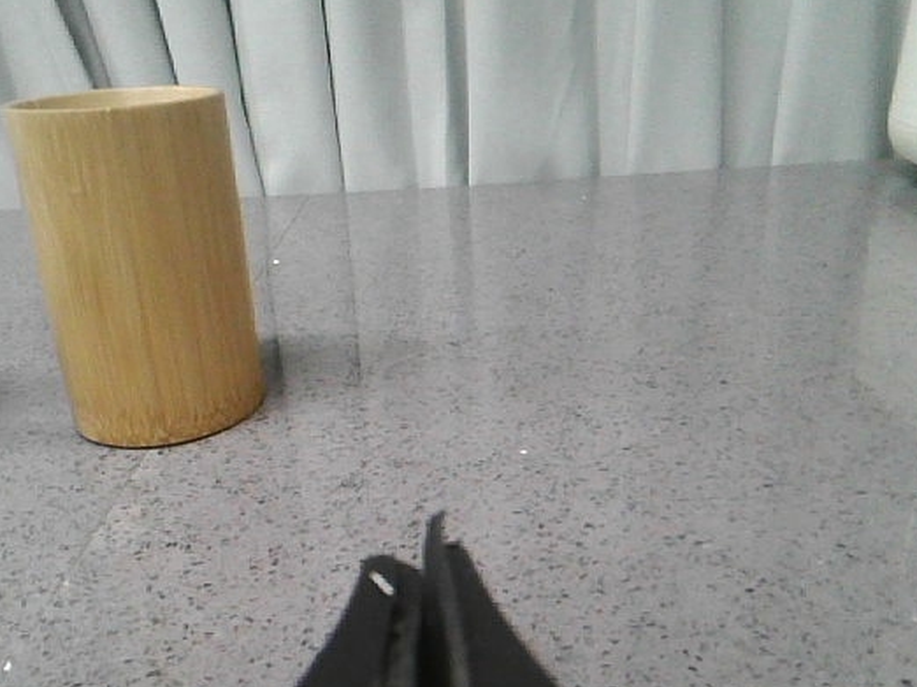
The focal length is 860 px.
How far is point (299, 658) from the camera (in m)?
0.233
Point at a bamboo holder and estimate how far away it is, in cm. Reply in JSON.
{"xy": [129, 180], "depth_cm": 30.3}
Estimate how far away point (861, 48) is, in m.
0.679
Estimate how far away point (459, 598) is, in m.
0.097
